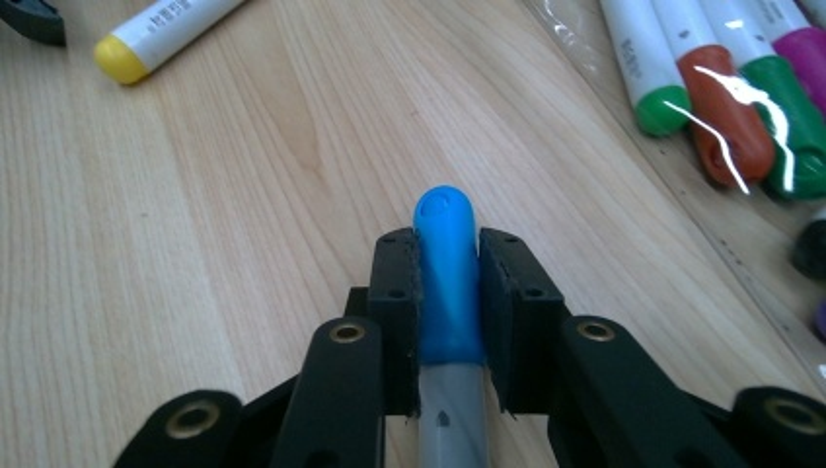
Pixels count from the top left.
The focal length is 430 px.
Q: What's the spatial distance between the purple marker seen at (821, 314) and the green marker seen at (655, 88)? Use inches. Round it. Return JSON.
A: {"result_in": 3}
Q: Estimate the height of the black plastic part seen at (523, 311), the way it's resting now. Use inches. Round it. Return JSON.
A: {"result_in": 1}
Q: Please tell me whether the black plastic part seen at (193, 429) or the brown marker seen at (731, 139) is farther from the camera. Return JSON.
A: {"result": "brown marker"}
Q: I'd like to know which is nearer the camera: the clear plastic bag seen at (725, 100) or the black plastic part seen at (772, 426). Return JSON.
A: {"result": "black plastic part"}
